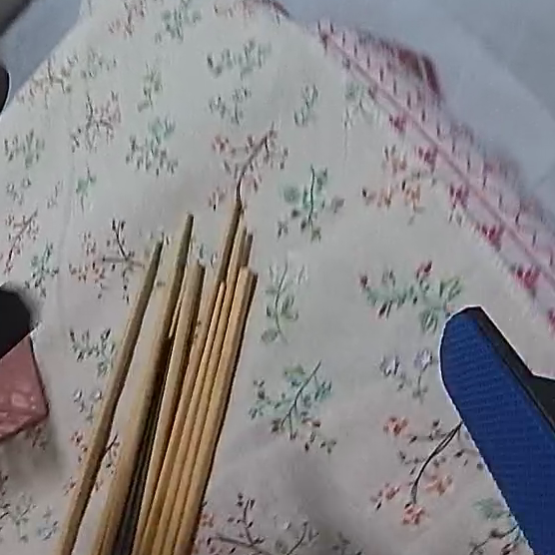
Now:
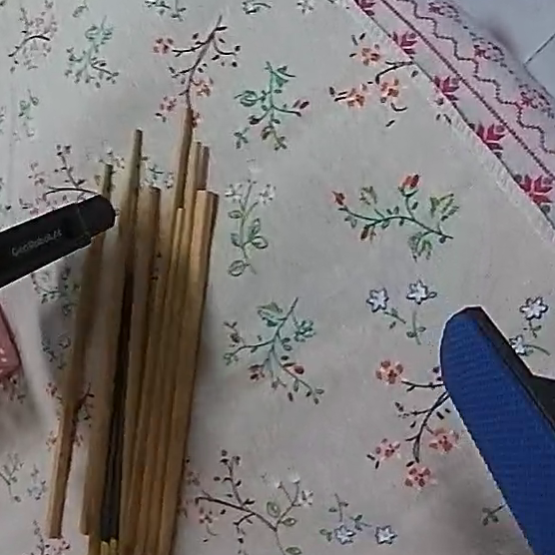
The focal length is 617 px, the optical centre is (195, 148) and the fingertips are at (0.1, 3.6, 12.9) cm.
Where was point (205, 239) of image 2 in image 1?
[242, 310]
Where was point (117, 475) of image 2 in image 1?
[133, 516]
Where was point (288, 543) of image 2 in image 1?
out of view
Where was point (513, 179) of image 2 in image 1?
[508, 269]
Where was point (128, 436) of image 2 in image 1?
[149, 481]
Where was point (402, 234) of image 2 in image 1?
[414, 311]
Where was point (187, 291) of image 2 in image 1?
[221, 355]
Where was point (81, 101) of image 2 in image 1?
[139, 184]
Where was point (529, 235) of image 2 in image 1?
[518, 313]
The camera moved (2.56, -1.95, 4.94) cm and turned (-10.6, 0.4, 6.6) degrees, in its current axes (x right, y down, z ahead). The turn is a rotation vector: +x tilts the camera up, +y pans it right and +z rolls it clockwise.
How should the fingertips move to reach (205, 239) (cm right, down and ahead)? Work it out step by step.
Match in image 1: (242, 310)
Lens distortion: too large to triangulate
Depth ≈ 29.2 cm
Right of the camera = (x - centre x) * depth / focal length = (205 - 195) * 29.2 / 617 = 0.5 cm
Down from the camera = (y - centre y) * depth / focal length = (239 - 148) * 29.2 / 617 = 4.3 cm
Offset = (right, down, depth) - fingertips = (0.5, 4.3, 29.2) - (0.1, 3.6, 12.9) = (0.4, 0.7, 16.3) cm
Is that point where the fingertips would close? no
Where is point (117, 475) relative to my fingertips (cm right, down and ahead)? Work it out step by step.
Match in image 1: (133, 516)
Lens distortion: too large to triangulate
Depth ≈ 29.9 cm
Right of the camera ≈ -4.2 cm
Down from the camera ≈ 17.7 cm
Offset = (right, down, depth) - fingertips = (-4.2, 17.7, 29.9) - (0.1, 3.6, 12.9) = (-4.3, 14.1, 17.0) cm
Is that point where the fingertips would close? no
